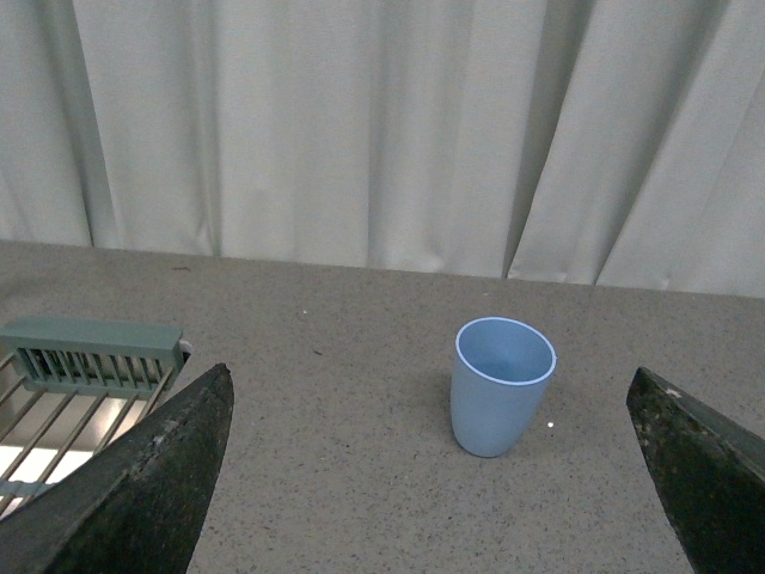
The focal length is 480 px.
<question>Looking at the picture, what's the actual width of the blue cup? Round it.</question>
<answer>Approximately 7 centimeters.</answer>
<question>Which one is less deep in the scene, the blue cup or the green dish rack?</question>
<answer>The blue cup.</answer>
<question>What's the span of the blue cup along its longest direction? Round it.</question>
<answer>Approximately 12 centimeters.</answer>
